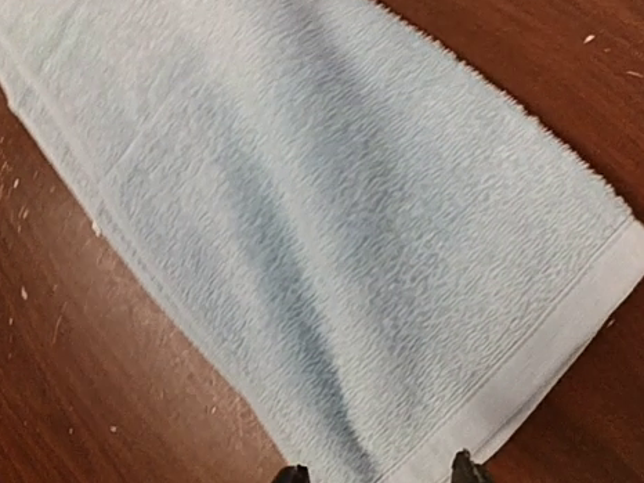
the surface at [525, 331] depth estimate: 151 millimetres
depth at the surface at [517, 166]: 157 millimetres
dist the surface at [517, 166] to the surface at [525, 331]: 59 millimetres
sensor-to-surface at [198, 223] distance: 191 millimetres
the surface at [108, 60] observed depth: 219 millimetres
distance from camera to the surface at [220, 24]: 200 millimetres
